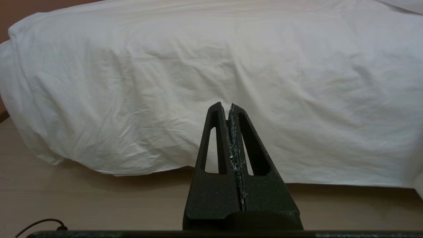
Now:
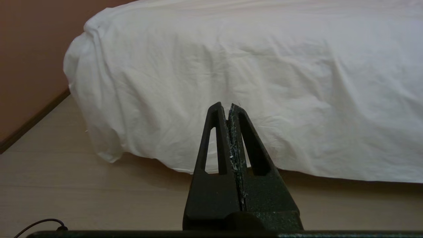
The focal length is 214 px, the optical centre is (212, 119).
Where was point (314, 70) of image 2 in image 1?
[217, 73]
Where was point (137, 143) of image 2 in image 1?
[61, 145]
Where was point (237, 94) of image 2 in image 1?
[144, 98]
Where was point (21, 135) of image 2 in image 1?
out of view
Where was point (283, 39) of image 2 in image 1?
[186, 42]
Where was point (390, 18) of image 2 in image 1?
[299, 21]
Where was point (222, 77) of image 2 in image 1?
[130, 81]
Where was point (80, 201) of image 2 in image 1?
[18, 204]
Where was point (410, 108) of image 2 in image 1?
[312, 110]
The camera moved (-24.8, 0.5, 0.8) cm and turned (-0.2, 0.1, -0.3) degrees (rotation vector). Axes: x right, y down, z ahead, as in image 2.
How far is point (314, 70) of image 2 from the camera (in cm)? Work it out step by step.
Same point in image 1: (217, 73)
Lens distortion: small
With the camera's turn undone = (217, 73) rotated by (0.2, -0.1, 0.3) degrees = (217, 72)
Shift in x = 217 - 314 = -97 px
Pixels from centre = 217 - 212 = 5 px
Depth = (focal length × move right - pixels from centre × move ahead) / shift = (214 × (-24.8) - 5 × 0.8) / (-97) = (-5307.2 - 4) / (-97) = -5311.2 / (-97) = 54.8 cm
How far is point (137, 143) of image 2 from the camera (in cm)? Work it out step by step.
Same point in image 1: (61, 145)
Lens distortion: small
With the camera's turn undone = (61, 145) rotated by (0.2, -0.1, 0.3) degrees = (60, 143)
Shift in x = 60 - 137 = -77 px
Pixels from centre = 60 - 212 = -152 px
Depth = (focal length × move right - pixels from centre × move ahead) / shift = (214 × (-24.8) - (-152) × 0.8) / (-77) = (-5307.2 - (-121.6)) / (-77) = -5185.6 / (-77) = 67.3 cm
